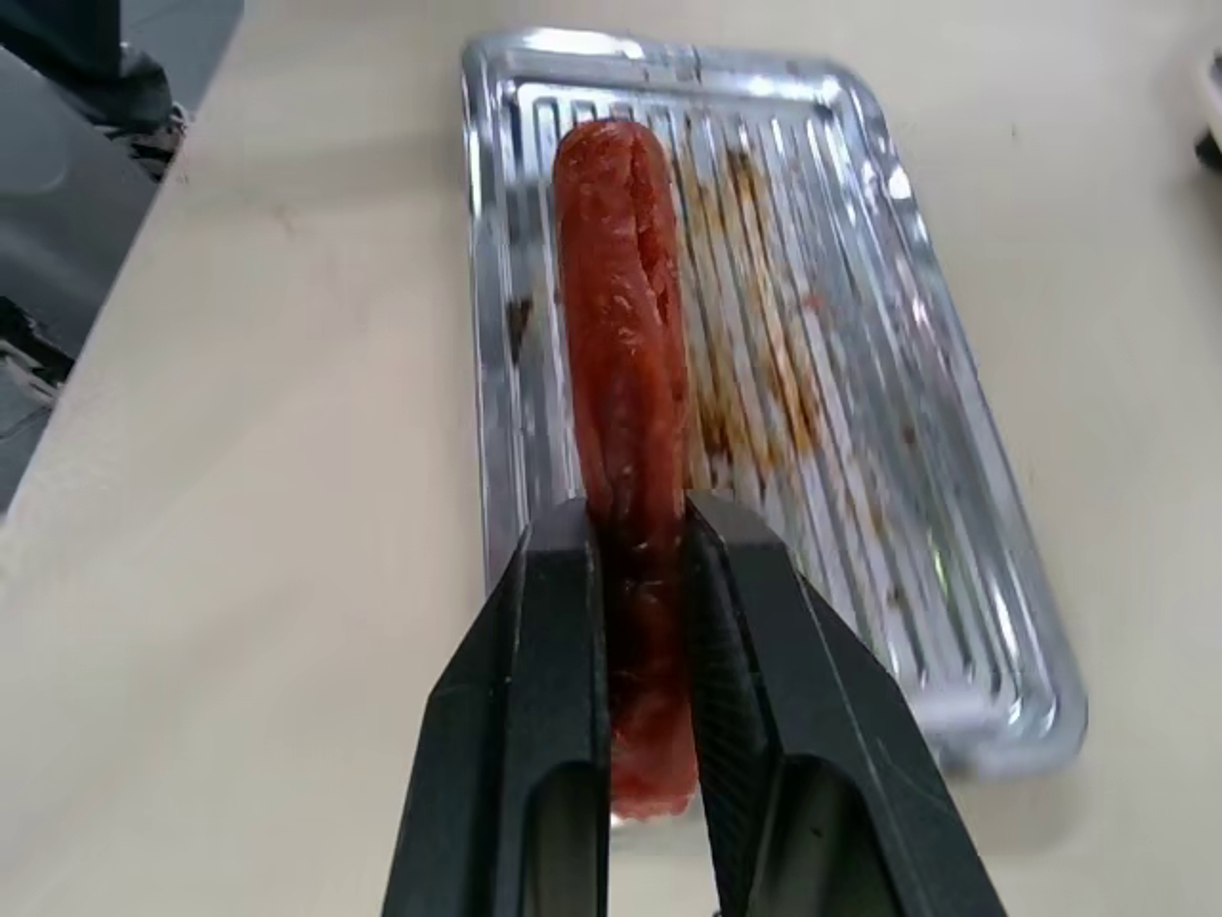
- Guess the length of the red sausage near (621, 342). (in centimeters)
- 9.2 cm
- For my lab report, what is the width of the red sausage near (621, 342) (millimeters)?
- 12 mm
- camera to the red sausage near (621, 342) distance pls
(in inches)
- 3.5 in
